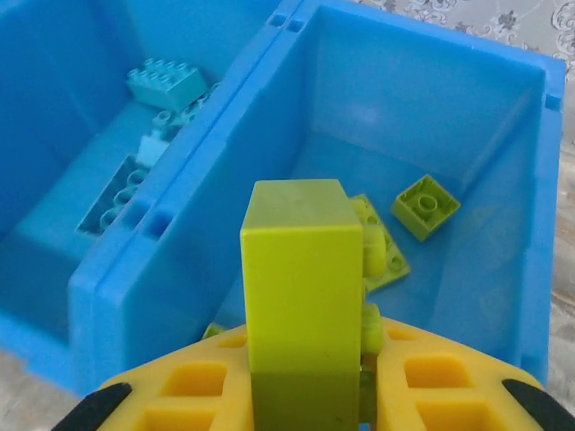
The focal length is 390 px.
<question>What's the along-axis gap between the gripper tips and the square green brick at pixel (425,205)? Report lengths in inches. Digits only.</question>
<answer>6.7</answer>
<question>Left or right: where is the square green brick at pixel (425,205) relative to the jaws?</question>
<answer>right</answer>
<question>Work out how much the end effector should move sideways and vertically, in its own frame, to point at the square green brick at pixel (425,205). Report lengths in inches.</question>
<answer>3.1 to the right and 2.0 down</answer>
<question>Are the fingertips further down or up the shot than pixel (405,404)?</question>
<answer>up</answer>
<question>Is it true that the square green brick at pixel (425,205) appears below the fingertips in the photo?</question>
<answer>no</answer>
